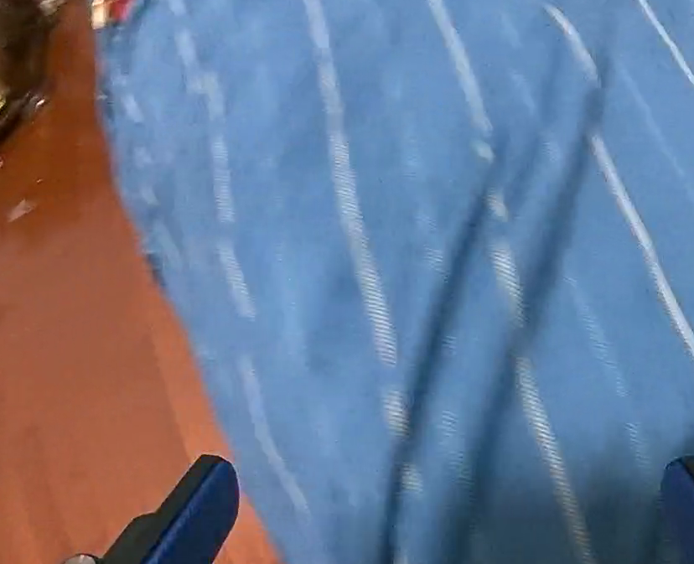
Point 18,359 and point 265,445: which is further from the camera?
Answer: Point 18,359
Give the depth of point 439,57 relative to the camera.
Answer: 0.222 m
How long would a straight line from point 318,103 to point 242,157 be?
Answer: 0.043 m
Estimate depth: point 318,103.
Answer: 0.230 m
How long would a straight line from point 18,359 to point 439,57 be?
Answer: 1.055 m
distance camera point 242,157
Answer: 0.235 m
